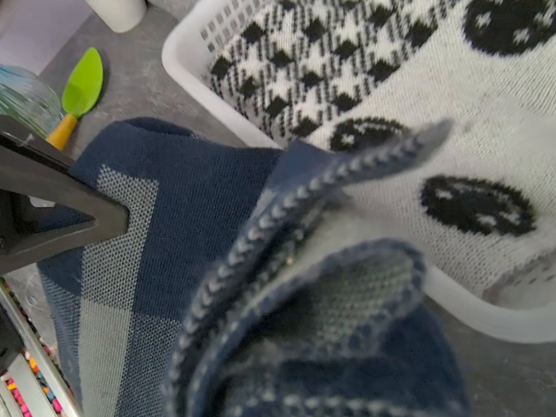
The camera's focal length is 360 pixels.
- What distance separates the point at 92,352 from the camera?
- ~16.8 cm
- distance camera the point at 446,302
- ~21.4 cm
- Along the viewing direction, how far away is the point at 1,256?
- ~15.5 cm
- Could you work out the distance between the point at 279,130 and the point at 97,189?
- ~20.2 cm
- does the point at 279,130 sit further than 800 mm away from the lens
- nope
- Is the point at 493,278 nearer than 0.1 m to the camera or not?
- nope
